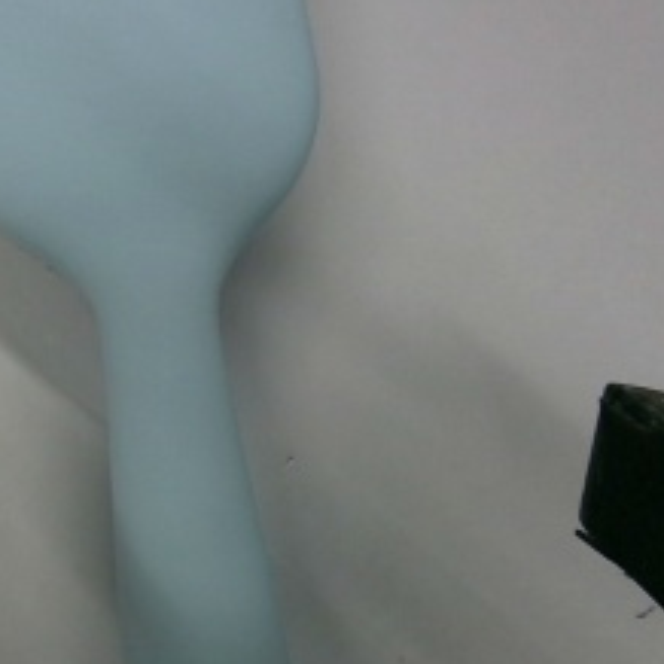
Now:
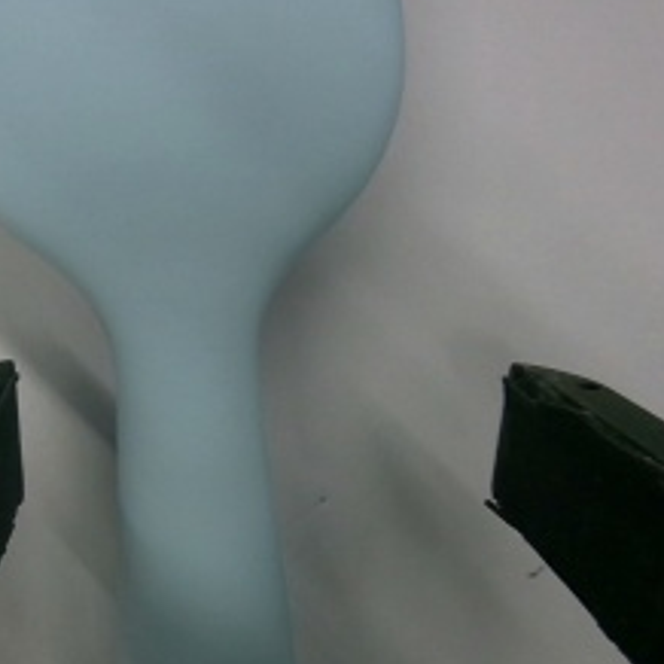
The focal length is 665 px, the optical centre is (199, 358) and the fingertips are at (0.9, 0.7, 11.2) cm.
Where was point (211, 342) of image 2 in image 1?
[178, 313]
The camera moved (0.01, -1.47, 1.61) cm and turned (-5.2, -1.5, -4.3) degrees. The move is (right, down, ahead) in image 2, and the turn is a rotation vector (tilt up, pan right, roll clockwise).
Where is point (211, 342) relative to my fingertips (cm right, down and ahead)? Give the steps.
In image 1: (178, 313)
Lens distortion: small
Corrected for the turn = (178, 313) rotated by (5.2, 1.5, 4.3) degrees = (201, 251)
Parallax in y = 251 − 342 = -91 px
Pixels from centre = 251 − 358 = -107 px
Depth = (focal length × move down − pixels from centre × move ahead) ÷ parallax = (665 × (-1.47) − (-107) × 1.61) ÷ (-91) = (-977.55 − (-172.27)) ÷ (-91) = -805.28 ÷ (-91) = 8.8 cm
Right of the camera = (x − centre x) × depth ÷ focal length = (211 − 199) × 8.8 ÷ 665 = 0.2 cm
Down from the camera = (y − centre y) × depth ÷ focal length = (342 − 358) × 8.8 ÷ 665 = -0.2 cm
From the fingertips = (right, down, depth) − fingertips = (0.2, -0.2, 8.8) − (0.9, 0.7, 11.2) = (-0.7, -0.9, -2.4) cm
Between the fingers? maybe
